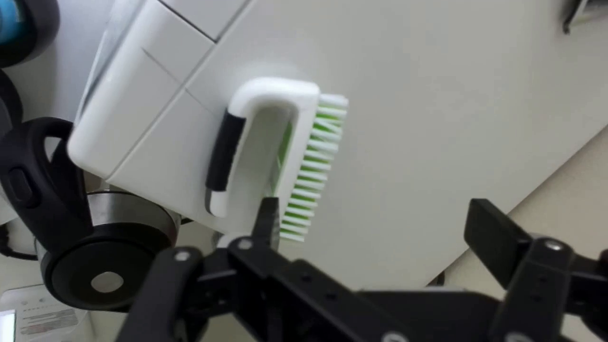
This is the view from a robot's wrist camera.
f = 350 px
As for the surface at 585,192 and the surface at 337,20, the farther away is the surface at 585,192.
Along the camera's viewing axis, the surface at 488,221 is 14 cm out.
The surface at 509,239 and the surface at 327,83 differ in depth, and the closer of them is the surface at 509,239.
